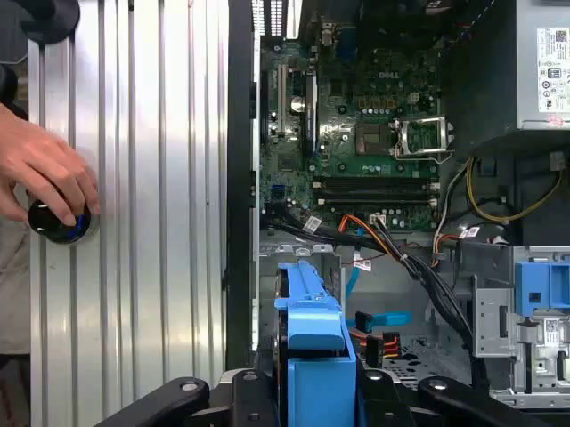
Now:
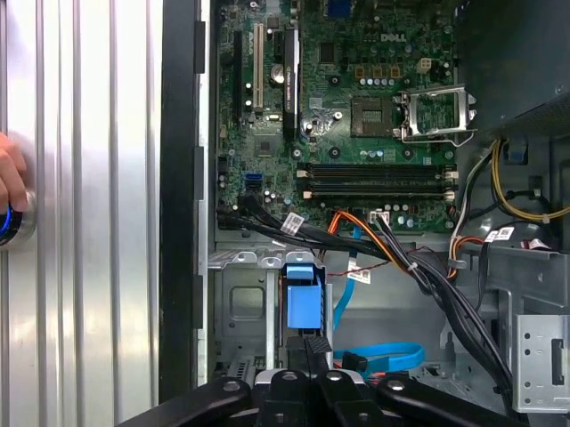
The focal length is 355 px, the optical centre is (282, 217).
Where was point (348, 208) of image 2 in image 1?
[353, 212]
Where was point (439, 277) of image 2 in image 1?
[424, 266]
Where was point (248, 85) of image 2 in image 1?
[273, 114]
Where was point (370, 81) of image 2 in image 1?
[370, 110]
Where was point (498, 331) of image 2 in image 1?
[471, 308]
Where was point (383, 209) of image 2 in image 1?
[381, 213]
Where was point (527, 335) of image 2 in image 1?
[482, 303]
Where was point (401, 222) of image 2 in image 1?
[395, 223]
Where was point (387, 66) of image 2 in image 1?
[384, 98]
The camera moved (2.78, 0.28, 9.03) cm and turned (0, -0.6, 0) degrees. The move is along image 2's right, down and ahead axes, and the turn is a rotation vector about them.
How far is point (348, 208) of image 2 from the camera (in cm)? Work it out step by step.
Match in image 1: (353, 212)
Lens distortion: small
With the camera's turn undone = (353, 212) rotated by (0, 0.6, 0) degrees = (357, 212)
Shift in x = 357 − 348 = 9 px, too small to triangulate
Depth by eye ≈ 35.2 cm
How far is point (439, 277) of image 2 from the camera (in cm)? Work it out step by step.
Match in image 1: (424, 266)
Lens distortion: small
With the camera's turn undone = (424, 266) rotated by (0, 0.6, 0) degrees = (428, 266)
Shift in x = 428 − 439 = -11 px
Pixels from centre = 428 − 282 = 146 px
Depth = (focal length × move right − pixels from centre × move ahead) ÷ shift = (355 × 2.78 − 146 × 9.03) ÷ (-11) = (986.9 − 1318.38) ÷ (-11) = -331.48 ÷ (-11) = 30.1 cm
